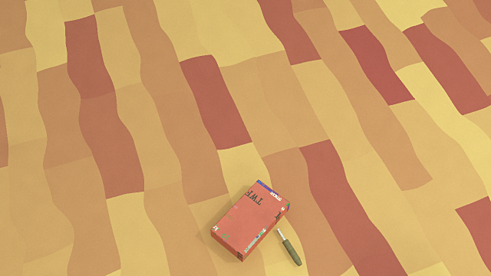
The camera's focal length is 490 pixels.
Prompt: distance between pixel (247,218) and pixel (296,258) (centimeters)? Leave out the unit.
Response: 7.5

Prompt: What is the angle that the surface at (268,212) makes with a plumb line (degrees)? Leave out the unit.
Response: 90

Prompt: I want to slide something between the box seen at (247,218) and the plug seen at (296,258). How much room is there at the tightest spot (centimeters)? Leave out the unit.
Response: 0.5

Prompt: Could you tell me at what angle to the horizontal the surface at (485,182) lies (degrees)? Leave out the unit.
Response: 0

